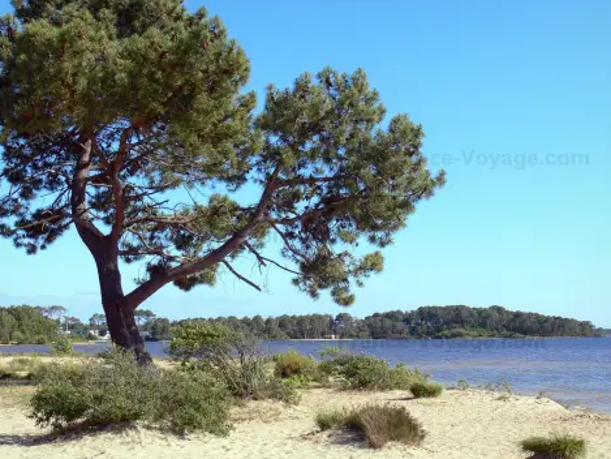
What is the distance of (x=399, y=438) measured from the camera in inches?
436

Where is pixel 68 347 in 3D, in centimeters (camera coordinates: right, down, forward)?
(-848, 422, 2456)

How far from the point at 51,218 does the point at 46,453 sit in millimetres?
10306

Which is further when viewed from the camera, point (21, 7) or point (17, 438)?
point (21, 7)

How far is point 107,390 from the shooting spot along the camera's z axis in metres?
11.2

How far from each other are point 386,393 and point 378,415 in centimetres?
882

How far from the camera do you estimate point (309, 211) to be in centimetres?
1850

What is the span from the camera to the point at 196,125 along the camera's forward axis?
14976 mm

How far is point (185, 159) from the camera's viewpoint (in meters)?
17.5

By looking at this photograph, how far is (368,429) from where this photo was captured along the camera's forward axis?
1097 centimetres

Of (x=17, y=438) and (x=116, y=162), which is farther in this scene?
(x=116, y=162)

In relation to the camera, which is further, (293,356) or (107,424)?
(293,356)

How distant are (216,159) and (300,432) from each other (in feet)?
23.6

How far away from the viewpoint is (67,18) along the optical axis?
16.4m

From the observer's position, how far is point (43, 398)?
1096cm

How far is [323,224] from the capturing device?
62.2ft

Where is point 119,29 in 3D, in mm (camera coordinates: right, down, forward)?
(-5006, -5374, 18436)

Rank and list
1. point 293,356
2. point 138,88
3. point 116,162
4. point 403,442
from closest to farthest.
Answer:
point 403,442 < point 138,88 < point 116,162 < point 293,356

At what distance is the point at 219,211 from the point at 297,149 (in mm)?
2718

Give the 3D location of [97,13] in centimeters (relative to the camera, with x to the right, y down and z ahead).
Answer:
(-557, -576, 1834)

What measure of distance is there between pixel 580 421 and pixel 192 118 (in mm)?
11082

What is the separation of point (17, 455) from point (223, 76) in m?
8.85

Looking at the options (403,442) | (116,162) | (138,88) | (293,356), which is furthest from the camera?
(293,356)
